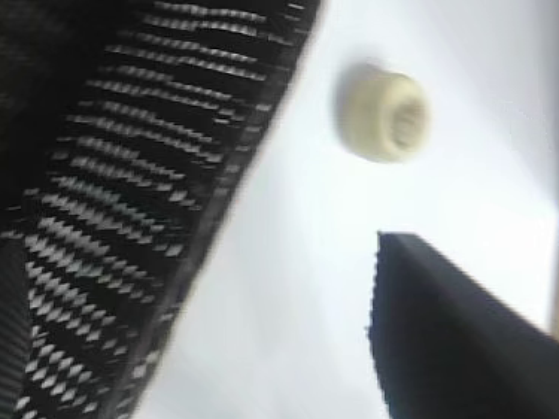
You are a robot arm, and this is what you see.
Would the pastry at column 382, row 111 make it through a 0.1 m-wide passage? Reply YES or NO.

YES.

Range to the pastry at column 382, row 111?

Approximately 523 mm.

